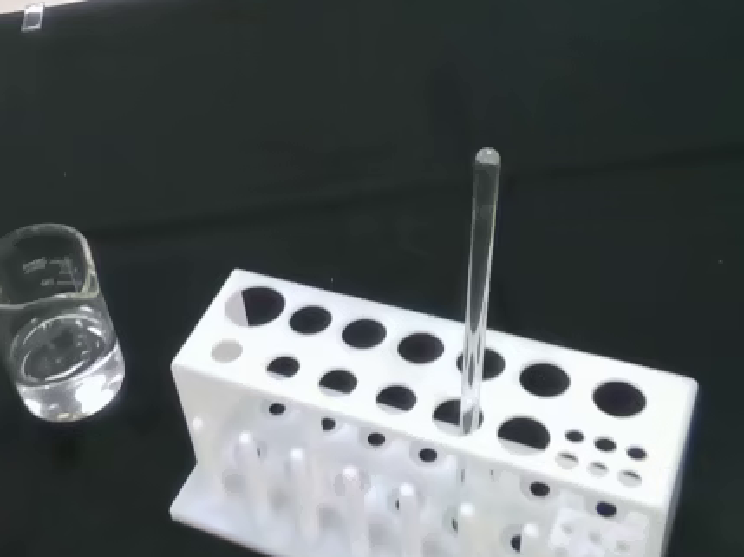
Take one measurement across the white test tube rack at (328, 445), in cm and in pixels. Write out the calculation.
Actual size ≈ 22.9 cm
Edges: (183, 409), (670, 526)
Size in the image = √((670 - 183)² + (526 - 409)²) = 501 px
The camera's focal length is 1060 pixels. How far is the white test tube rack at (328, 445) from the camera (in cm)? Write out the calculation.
Distance = focal length · actual size / size in the image = 1060 · 22.9 / 501 = 48.5 cm
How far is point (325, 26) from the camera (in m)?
0.91
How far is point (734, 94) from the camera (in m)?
0.75
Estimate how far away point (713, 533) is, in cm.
50.3
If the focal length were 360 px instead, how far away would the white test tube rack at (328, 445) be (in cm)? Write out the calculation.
Distance = focal length · actual size / size in the image = 360 · 22.9 / 501 = 16.5 cm
